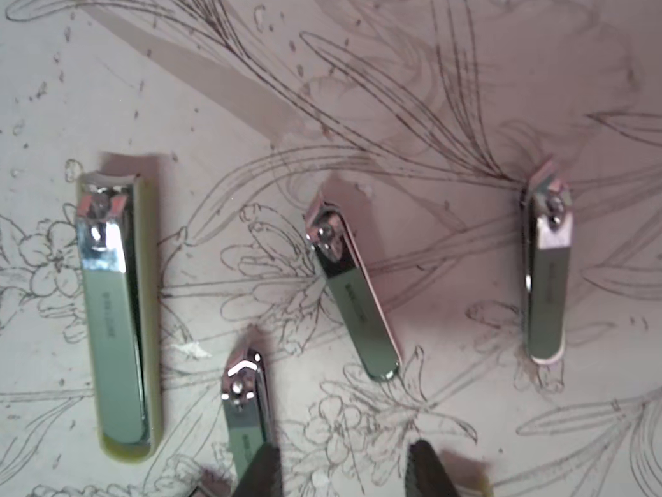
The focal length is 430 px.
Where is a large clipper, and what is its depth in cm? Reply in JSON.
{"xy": [116, 307], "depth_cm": 12.3}
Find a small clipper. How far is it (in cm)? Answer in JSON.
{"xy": [246, 406], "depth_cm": 12.9}
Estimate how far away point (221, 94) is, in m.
0.126
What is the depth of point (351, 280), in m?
0.125
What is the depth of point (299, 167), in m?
0.130
